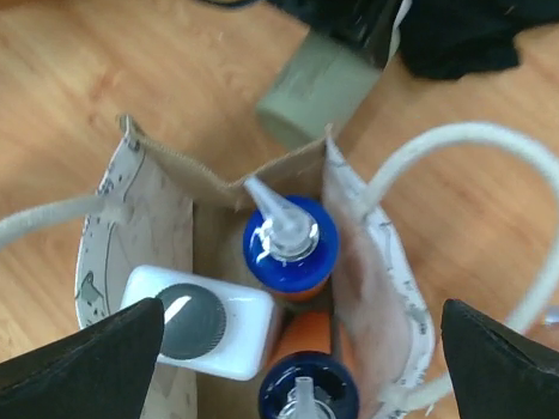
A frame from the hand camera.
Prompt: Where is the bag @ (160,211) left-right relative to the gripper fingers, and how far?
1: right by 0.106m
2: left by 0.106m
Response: 2

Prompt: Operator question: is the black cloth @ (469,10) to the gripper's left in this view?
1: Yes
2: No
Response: 2

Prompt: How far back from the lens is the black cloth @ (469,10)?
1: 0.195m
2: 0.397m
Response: 2

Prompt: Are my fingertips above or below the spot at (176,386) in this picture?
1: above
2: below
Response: 1

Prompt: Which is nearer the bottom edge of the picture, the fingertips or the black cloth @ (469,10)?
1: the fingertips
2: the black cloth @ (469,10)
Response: 1

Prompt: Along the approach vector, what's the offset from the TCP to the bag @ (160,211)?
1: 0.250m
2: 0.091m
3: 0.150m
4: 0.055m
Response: 3

